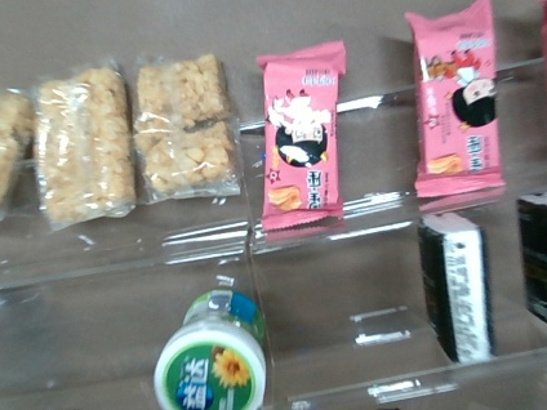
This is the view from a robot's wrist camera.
> In this picture, how far from the camera is the green gum @ (x=212, y=374)?
It's 237 mm away.
> Determine whether the surface at (x=387, y=4) is positioned at a distance of less than 210 mm from the camera. Answer yes or no.
no
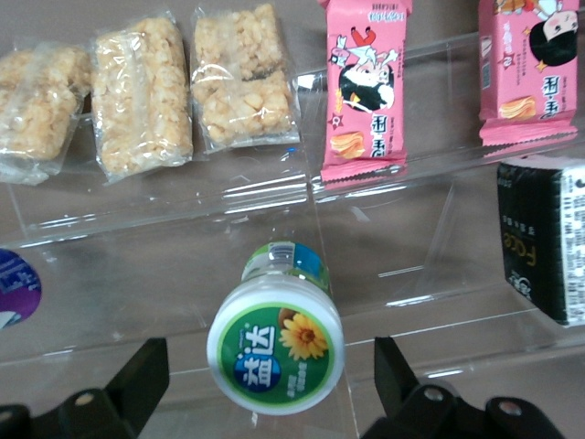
> In this picture, how far from the camera is the surface at (x=76, y=391)?
It's 328 mm away.
> Determine whether the green gum @ (x=277, y=345) is positioned at a distance of less than 330 mm from the camera. Answer yes or no.
yes
